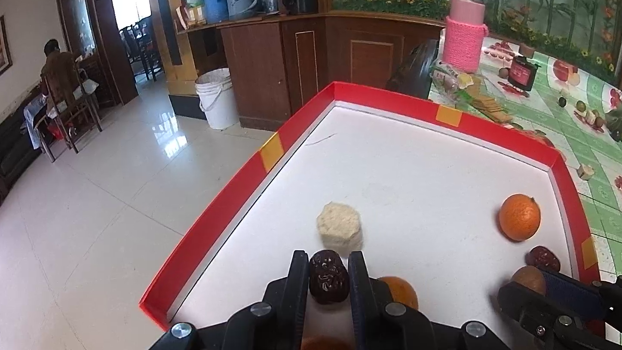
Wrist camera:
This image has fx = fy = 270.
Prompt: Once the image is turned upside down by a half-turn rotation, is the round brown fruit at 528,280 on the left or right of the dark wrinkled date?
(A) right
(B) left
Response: B

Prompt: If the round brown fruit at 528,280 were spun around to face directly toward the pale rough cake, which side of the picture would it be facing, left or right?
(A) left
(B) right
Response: A

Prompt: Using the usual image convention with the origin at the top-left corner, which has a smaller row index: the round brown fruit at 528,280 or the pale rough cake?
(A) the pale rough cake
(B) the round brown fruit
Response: A

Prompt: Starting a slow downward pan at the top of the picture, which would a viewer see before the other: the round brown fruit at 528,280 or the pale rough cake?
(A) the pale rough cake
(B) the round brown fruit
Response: A

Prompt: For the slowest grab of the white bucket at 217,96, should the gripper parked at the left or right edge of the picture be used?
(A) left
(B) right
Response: B

